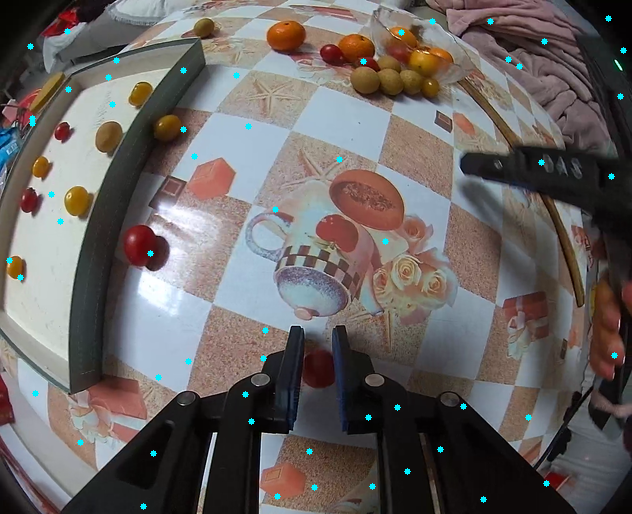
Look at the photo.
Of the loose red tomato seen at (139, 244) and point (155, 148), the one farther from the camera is point (155, 148).
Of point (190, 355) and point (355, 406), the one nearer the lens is point (355, 406).
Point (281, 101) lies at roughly 0.157 m from the camera.
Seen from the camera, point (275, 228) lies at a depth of 0.142 m.
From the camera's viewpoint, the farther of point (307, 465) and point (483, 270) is point (483, 270).
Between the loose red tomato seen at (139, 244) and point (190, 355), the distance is 0.071 m.
